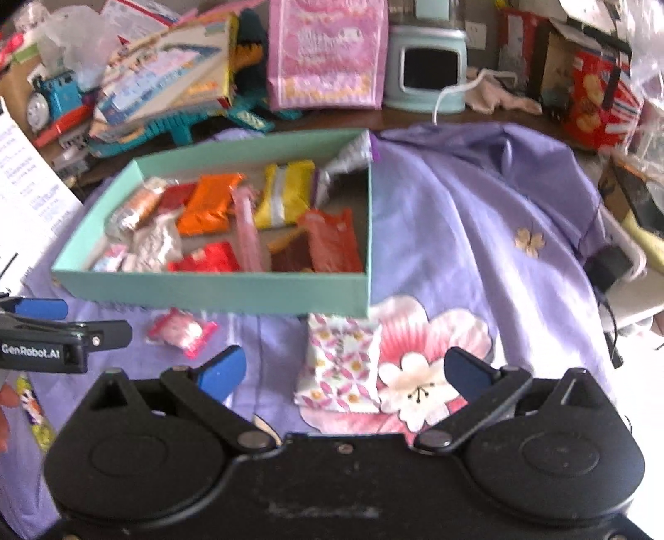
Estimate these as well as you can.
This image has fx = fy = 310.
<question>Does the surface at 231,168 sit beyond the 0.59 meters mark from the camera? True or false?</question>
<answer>False</answer>
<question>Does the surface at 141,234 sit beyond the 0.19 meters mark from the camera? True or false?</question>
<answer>True</answer>
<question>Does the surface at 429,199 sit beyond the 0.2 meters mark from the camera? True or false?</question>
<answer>True</answer>
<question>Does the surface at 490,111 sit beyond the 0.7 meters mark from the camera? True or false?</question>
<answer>False</answer>
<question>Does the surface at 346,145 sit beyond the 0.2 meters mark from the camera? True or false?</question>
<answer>True</answer>
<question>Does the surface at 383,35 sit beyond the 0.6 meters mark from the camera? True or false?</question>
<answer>False</answer>
